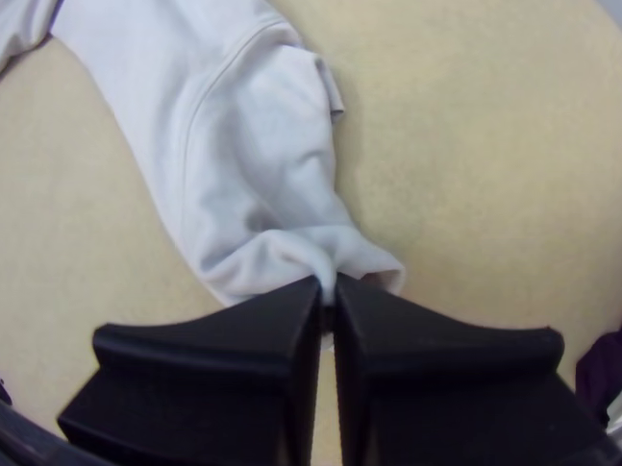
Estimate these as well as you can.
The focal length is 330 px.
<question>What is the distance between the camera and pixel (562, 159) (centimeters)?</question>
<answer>18.5 cm</answer>
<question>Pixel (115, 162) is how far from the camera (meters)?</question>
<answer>0.190 m</answer>
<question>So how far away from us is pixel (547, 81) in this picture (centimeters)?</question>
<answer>18.3 cm</answer>
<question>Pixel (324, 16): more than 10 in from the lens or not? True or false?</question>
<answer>False</answer>
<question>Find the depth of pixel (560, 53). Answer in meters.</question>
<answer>0.182 m</answer>
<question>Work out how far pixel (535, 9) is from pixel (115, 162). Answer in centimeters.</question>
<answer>35.1 cm</answer>
